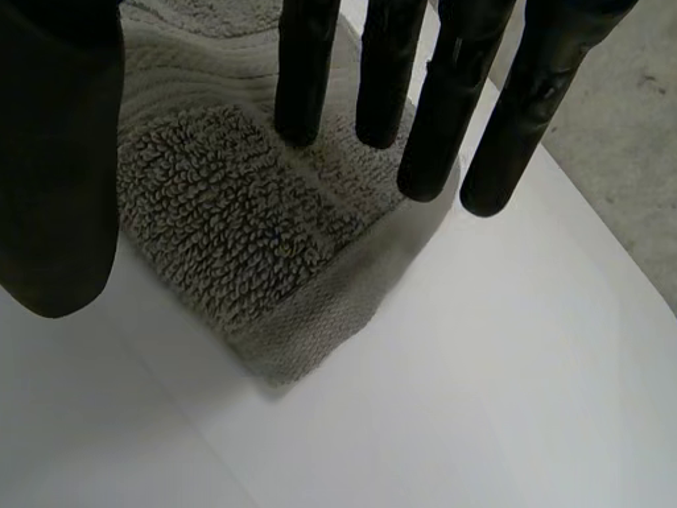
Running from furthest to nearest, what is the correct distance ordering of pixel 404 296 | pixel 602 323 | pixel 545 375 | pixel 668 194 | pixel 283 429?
pixel 668 194, pixel 602 323, pixel 545 375, pixel 404 296, pixel 283 429

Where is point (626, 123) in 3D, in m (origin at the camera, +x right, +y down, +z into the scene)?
(0.285, -0.129, 0.538)

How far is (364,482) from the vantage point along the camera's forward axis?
0.143 meters

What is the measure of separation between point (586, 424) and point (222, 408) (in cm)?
20.6

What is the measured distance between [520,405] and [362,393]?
0.095m

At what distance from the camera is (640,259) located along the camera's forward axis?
1.894ft

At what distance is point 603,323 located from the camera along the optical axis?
1.188 ft

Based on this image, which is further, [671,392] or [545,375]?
[671,392]

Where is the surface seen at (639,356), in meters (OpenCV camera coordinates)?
(0.217, 0.075, 0.388)

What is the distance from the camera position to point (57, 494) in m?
0.091

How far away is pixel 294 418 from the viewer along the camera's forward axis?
136 millimetres

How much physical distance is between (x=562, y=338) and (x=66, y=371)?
262 millimetres

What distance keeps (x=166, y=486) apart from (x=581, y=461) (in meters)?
0.199

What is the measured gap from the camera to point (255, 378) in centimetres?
13.3

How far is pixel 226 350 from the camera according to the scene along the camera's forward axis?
0.430 feet

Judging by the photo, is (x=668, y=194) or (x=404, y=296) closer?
(x=404, y=296)

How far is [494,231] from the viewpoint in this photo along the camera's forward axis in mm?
306

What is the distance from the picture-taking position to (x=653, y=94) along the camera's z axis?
1.708ft

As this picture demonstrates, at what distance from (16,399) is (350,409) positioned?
0.089 metres

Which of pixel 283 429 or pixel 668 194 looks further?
pixel 668 194

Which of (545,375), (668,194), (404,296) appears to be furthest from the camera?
(668,194)

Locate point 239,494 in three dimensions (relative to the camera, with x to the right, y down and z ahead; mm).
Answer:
(-23, 55, 116)

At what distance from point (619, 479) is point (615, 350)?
4.56 inches
